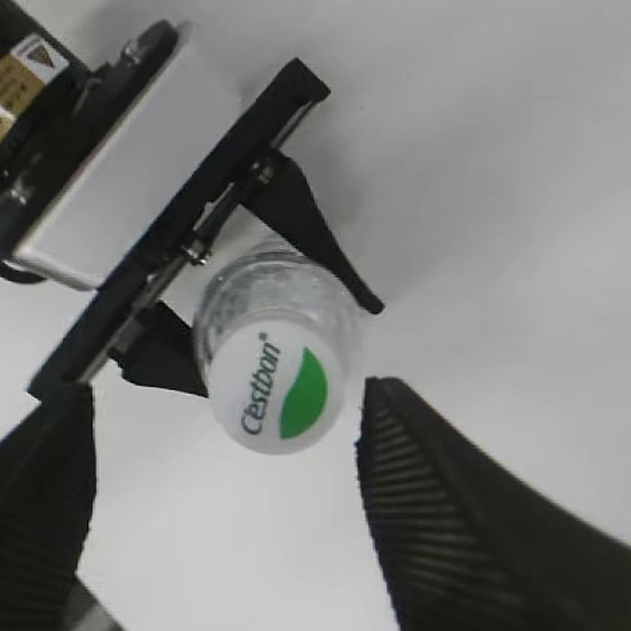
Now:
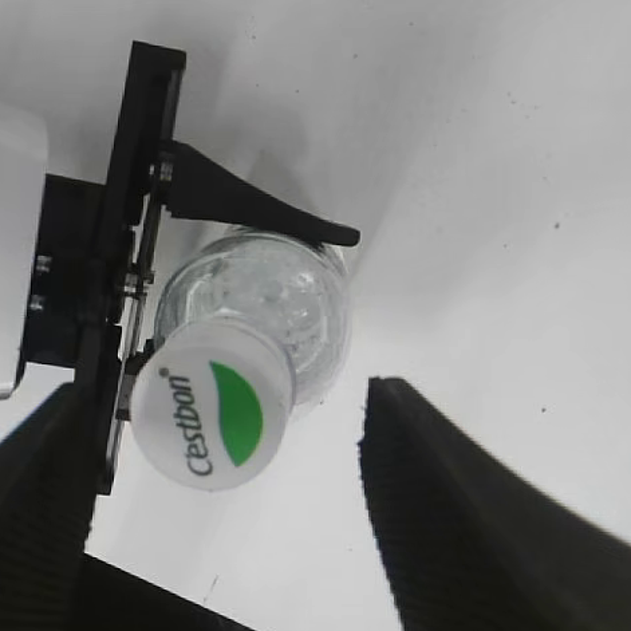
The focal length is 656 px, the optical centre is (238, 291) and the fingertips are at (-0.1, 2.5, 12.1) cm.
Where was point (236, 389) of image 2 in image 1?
[314, 378]
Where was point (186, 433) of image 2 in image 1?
[254, 393]
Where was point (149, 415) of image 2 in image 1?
[231, 364]
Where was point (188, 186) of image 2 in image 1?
[279, 198]
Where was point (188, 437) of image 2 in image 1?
[254, 397]
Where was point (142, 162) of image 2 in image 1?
[249, 156]
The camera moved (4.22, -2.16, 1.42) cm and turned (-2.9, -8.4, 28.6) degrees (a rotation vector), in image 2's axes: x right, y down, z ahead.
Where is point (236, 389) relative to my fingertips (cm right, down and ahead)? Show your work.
Same point in image 1: (314, 378)
Lens distortion: small
Corrected for the turn = (314, 378) rotated by (2.9, 8.4, -28.6) degrees = (435, 276)
Parallax in x = 435 - 236 = 199 px
Pixels from centre = 435 - 238 = 197 px
Depth = (focal length * move right - pixels from centre * move ahead) / parallax = (656 * 4.22 - 197 * 1.42) / 199 = (2768.32 - 279.74) / 199 = 2488.58 / 199 = 12.5 cm
Right of the camera = (x - centre x) * depth / focal length = (236 - 238) * 12.5 / 656 = 0.0 cm
Down from the camera = (y - centre y) * depth / focal length = (389 - 291) * 12.5 / 656 = 1.9 cm
From the fingertips = (right, down, depth) - fingertips = (0.0, 1.9, 12.5) - (-0.1, 2.5, 12.1) = (0.1, -0.6, 0.4) cm
Is that point where the fingertips would close? maybe
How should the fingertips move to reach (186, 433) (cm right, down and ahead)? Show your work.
Same point in image 1: (254, 393)
Lens distortion: small
Corrected for the turn = (254, 393) rotated by (2.9, 8.4, -28.6) degrees = (387, 318)
Parallax in x = 387 - 186 = 201 px
Pixels from centre = 387 - 238 = 149 px
Depth = (focal length * move right - pixels from centre * move ahead) / parallax = (656 * 4.22 - 149 * 1.42) / 201 = (2768.32 - 211.58) / 201 = 2556.74 / 201 = 12.7 cm
Right of the camera = (x - centre x) * depth / focal length = (186 - 238) * 12.7 / 656 = -1.0 cm
Down from the camera = (y - centre y) * depth / focal length = (433 - 291) * 12.7 / 656 = 2.7 cm
From the fingertips = (right, down, depth) - fingertips = (-1.0, 2.7, 12.7) - (-0.1, 2.5, 12.1) = (-0.9, 0.2, 0.6) cm
Is that point where the fingertips would close? yes
